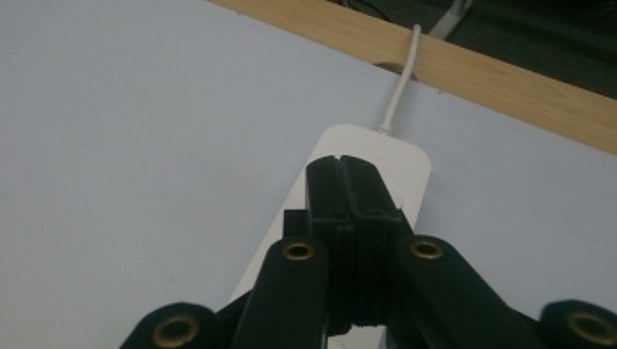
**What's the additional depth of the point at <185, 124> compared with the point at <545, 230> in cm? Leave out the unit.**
3.6

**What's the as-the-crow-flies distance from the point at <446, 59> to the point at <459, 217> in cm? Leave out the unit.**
17.8

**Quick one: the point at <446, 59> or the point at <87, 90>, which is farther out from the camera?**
point at <446, 59>

